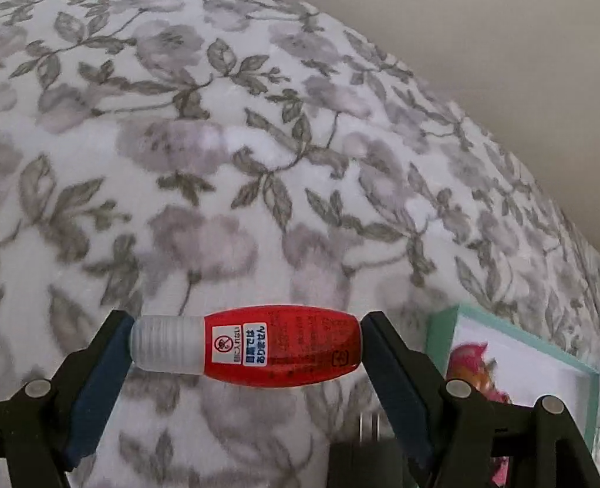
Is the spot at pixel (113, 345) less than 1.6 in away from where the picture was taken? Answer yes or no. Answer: No
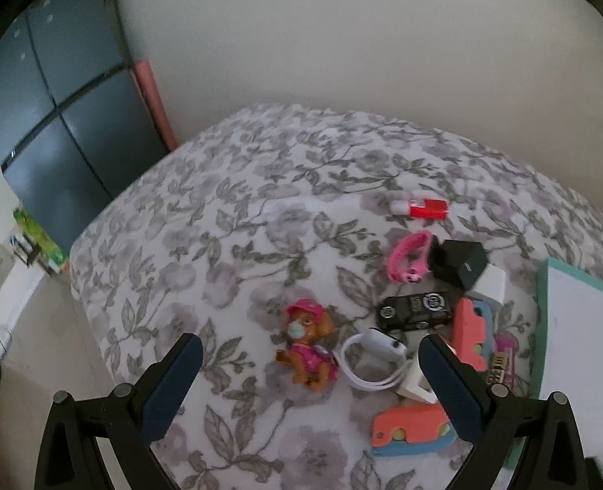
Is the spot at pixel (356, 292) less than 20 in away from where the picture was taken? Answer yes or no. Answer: Yes
